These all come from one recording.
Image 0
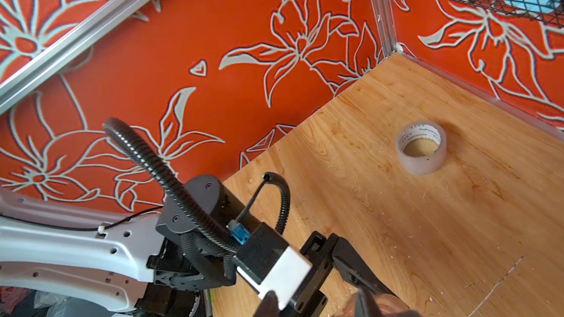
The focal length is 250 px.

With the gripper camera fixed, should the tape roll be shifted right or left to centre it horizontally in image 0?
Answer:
left
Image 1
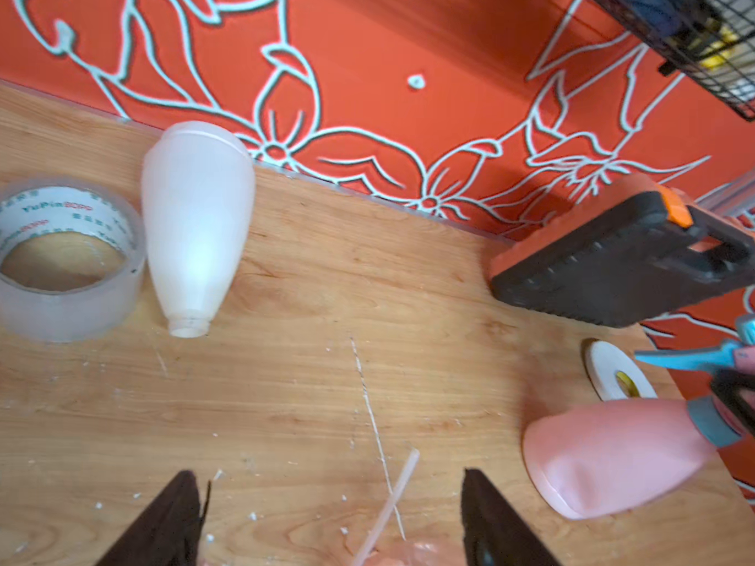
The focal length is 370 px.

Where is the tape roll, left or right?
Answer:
left
